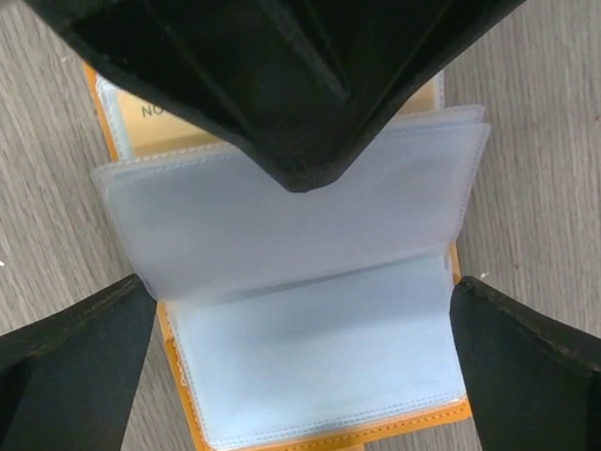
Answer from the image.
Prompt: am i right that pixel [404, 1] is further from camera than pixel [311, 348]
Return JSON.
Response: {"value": false}

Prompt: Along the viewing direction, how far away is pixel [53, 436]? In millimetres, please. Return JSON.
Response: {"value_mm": 92}

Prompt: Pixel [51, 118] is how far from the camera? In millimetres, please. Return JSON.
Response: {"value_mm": 151}

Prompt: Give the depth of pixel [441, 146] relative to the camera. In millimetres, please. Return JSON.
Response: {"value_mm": 138}

